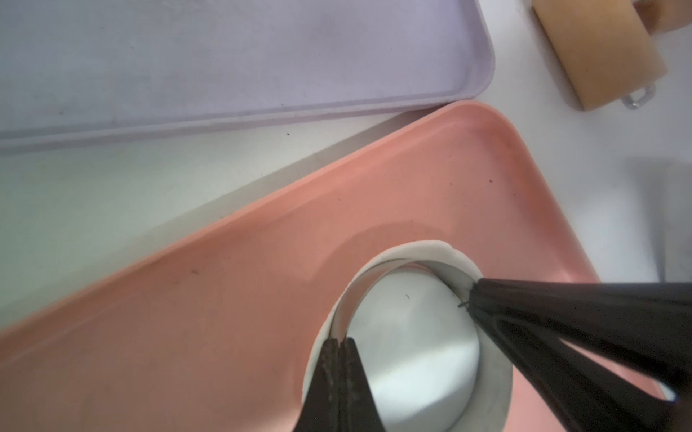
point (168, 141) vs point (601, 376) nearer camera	point (601, 376)
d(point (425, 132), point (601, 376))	120 mm
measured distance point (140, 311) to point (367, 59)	162 mm
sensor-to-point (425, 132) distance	142 mm
